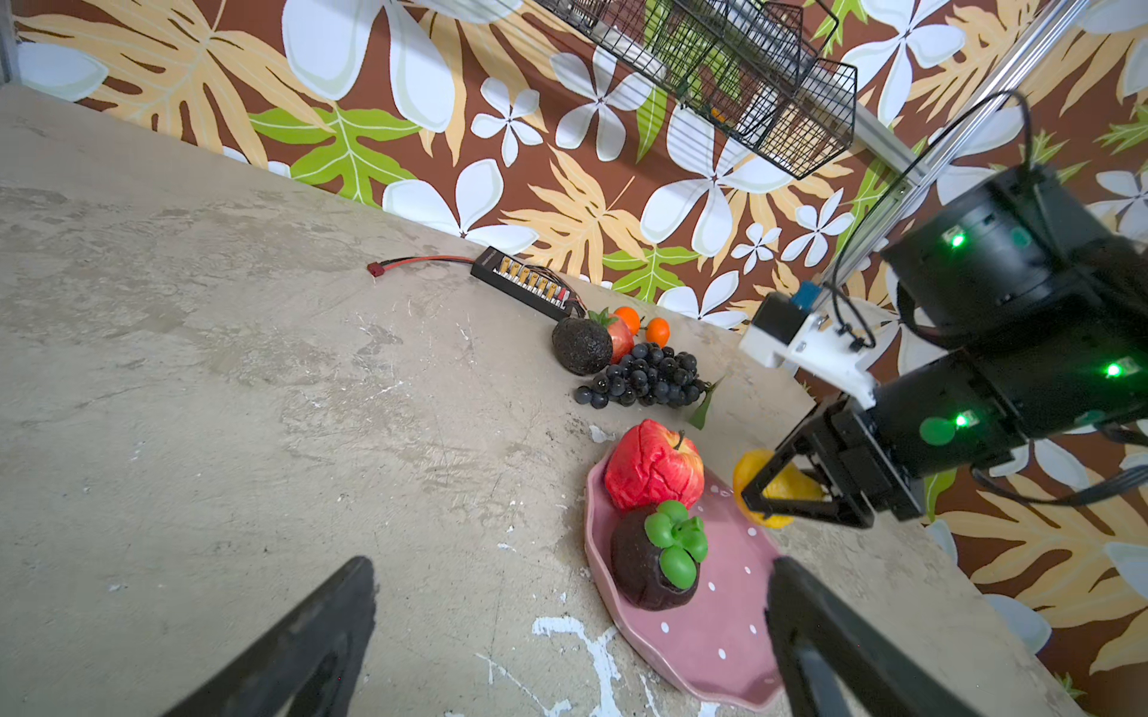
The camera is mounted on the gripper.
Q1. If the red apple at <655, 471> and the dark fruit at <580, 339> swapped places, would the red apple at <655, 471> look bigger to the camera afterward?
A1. no

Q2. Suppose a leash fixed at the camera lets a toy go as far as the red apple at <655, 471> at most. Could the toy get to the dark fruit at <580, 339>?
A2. no

